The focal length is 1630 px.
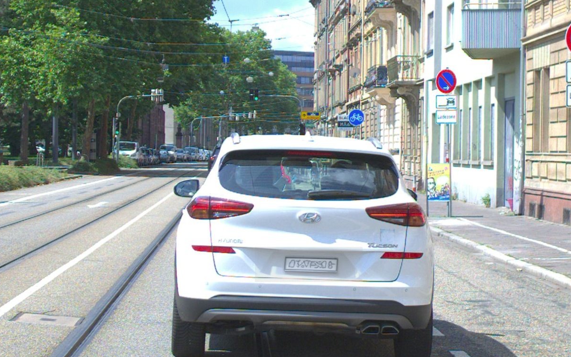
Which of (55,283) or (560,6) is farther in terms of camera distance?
(560,6)

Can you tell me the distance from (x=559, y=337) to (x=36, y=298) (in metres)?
5.25

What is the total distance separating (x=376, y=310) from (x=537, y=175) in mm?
28760

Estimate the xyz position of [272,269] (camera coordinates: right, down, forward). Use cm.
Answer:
(-9, 59, 1060)

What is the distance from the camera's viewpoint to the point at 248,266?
34.8 feet

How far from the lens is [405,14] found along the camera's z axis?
69710 mm

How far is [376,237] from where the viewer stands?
34.7 feet

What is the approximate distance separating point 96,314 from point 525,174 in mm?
27920

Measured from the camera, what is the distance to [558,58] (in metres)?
36.5

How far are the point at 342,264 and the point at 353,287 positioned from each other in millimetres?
165

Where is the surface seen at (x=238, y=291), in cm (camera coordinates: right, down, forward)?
(-31, 73, 1058)

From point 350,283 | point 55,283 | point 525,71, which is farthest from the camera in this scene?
point 525,71

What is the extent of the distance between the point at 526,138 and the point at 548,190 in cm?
431

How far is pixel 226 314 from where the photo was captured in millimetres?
10525

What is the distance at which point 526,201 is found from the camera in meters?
40.2

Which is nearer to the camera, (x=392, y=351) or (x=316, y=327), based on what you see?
(x=316, y=327)

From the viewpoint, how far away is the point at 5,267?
20165 mm

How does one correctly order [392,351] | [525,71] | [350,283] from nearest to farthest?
[350,283] < [392,351] < [525,71]

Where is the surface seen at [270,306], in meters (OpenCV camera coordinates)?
(-0.09, 0.82, 10.56)

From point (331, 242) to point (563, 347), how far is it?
144 inches

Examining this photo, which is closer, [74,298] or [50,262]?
[74,298]

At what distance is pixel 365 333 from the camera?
10.6m

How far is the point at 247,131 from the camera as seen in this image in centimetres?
1072
